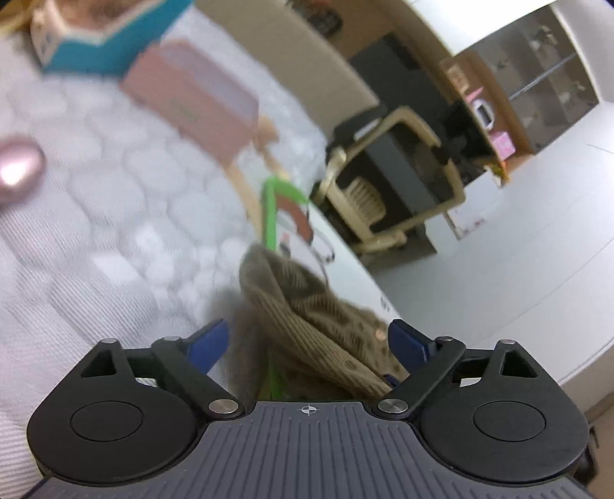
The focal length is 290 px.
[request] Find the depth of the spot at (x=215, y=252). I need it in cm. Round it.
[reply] 26
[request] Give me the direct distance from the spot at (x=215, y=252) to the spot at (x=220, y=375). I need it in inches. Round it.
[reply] 5
